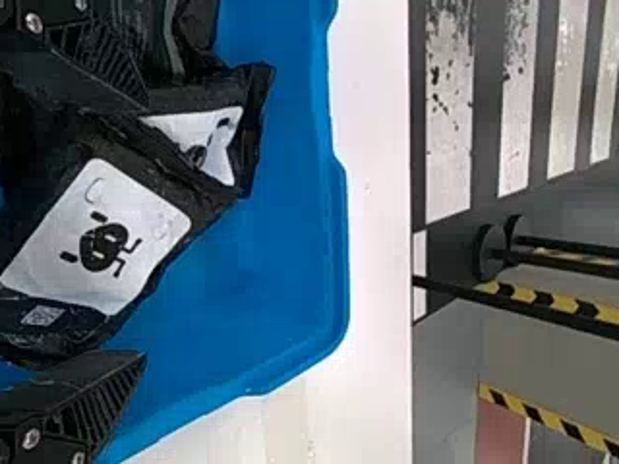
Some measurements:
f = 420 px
**Question:** Which one's further back, point (x=529, y=350) or point (x=337, y=366)? Answer in a sentence.
**Answer:** The farther one is point (x=529, y=350).

**Question:** Which one's further back, point (x=242, y=399) or point (x=347, y=418)? Answer in a sentence.
**Answer:** The farther one is point (x=347, y=418).

**Question:** Which one's further back, point (x=285, y=60) or point (x=579, y=366)? Answer in a sentence.
**Answer:** The farther one is point (x=579, y=366).

**Question:** Please report the distance between the lens and point (x=275, y=80). Report lengths in cm. Answer in a sentence.
**Answer:** I'd estimate 24.9 centimeters.

**Question:** Give me the direct distance from point (x=337, y=366) to point (x=347, y=418). Report lengths in cm. Tell me briefly.
**Answer:** approx 6.3 centimeters

**Question:** Any idea how far point (x=579, y=366) is from point (x=529, y=350) in cm? Tell me briefly.
**Answer:** Around 23.2 centimeters.

